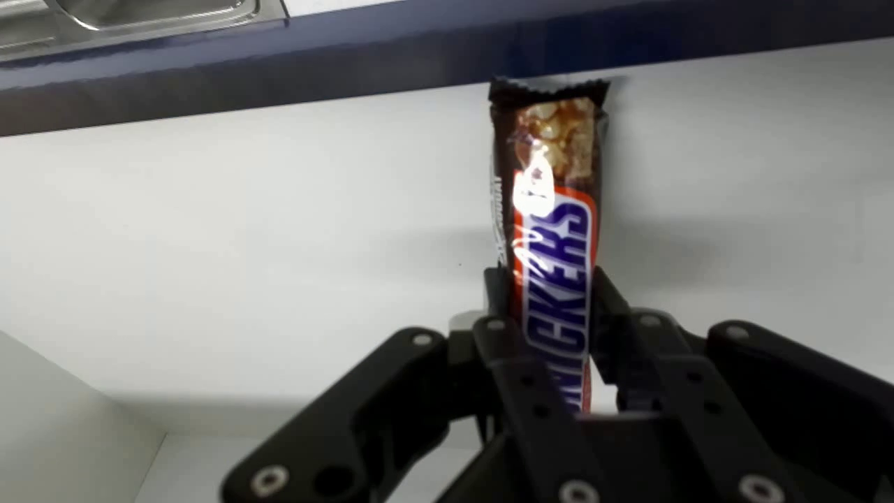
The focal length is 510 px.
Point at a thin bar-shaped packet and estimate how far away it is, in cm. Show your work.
Position in the image: (547, 123)
Edges: (496, 241), (596, 246)
Span in pixels = sqrt((596 - 496)^2 + (246 - 241)^2) = 100 px
Real span ≈ 2.8 cm
Distance = focal length * real span / span in pixels = 510 * 2.8 / 100 = 14.3 cm
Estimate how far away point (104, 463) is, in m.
0.41
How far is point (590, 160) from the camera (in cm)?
13.6
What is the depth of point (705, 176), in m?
0.18
